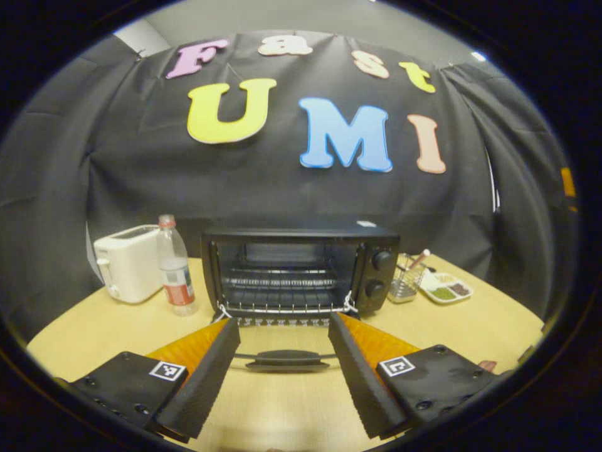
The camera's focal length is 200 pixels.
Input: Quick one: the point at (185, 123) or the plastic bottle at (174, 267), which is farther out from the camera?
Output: The point at (185, 123)
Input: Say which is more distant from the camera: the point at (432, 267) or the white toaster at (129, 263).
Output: The point at (432, 267)
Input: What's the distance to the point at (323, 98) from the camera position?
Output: 63.8 centimetres
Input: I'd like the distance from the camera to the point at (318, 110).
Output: 64.4 centimetres
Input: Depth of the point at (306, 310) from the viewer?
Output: 37.5 centimetres
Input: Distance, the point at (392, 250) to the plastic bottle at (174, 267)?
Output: 42.0 centimetres
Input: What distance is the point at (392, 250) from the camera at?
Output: 35.1 centimetres
